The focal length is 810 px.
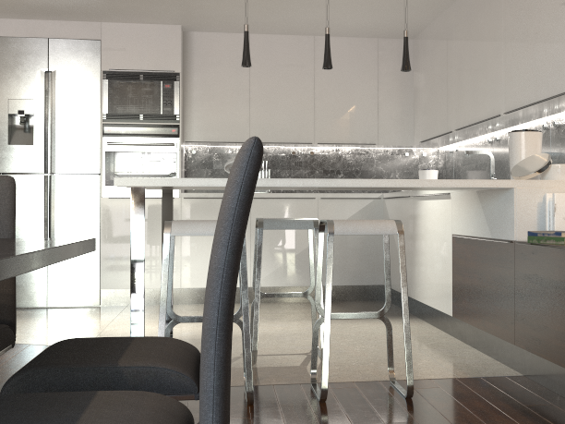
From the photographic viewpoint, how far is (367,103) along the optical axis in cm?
773

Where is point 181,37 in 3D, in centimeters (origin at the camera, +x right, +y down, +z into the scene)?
(-90, -156, 736)

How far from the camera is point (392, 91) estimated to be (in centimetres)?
774

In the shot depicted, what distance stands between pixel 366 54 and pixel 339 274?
212 centimetres

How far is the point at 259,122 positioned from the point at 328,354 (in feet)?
14.3

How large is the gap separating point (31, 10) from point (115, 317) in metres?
2.63

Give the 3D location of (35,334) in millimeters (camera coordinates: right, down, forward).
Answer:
(-1664, 830, 5705)

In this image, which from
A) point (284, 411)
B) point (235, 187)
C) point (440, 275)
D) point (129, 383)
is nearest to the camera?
point (235, 187)

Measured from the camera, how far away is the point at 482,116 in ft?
18.6

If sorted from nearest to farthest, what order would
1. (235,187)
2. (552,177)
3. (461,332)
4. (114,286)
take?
1. (235,187)
2. (552,177)
3. (461,332)
4. (114,286)

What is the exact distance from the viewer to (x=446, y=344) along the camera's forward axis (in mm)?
5057

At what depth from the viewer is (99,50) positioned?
7.31m

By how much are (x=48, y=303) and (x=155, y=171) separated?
146 cm

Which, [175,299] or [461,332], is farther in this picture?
[175,299]

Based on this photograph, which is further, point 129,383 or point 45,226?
point 45,226

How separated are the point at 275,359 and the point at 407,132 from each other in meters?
3.73

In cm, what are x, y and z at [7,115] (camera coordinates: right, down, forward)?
(-236, -84, 725)

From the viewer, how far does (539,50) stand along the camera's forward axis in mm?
4616

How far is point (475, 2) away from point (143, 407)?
16.3ft

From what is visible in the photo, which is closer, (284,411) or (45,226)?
(284,411)

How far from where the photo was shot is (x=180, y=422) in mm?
1521

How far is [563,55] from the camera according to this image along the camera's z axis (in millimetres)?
4279

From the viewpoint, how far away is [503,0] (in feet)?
17.1
